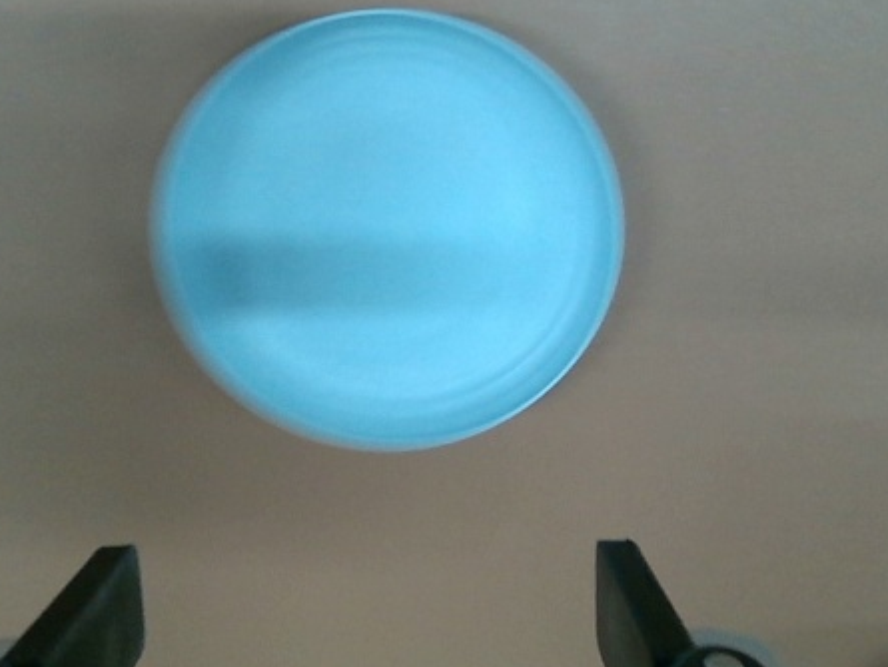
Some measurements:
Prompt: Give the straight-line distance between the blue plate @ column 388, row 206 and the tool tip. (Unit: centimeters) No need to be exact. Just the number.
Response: 21

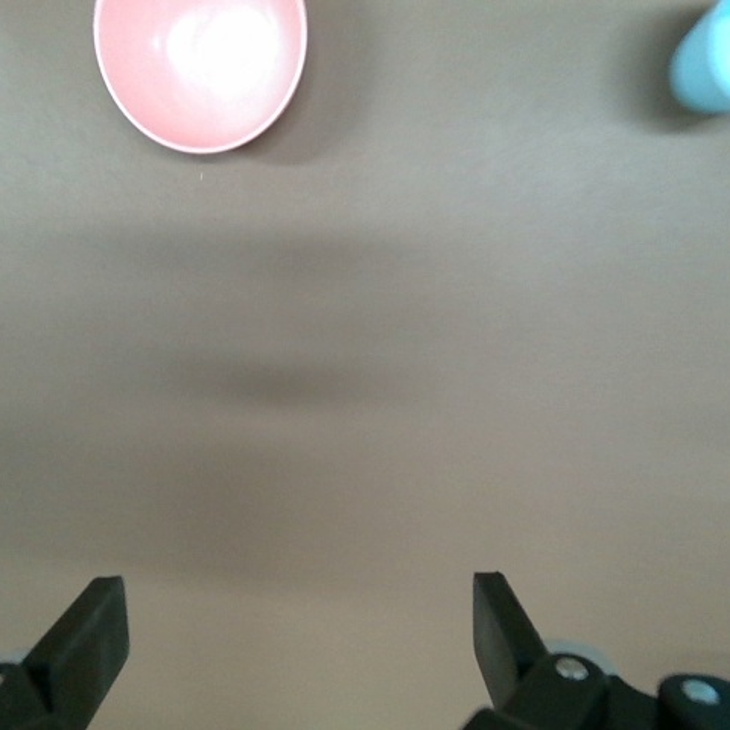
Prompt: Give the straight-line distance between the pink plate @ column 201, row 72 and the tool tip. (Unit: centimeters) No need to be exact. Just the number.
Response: 38

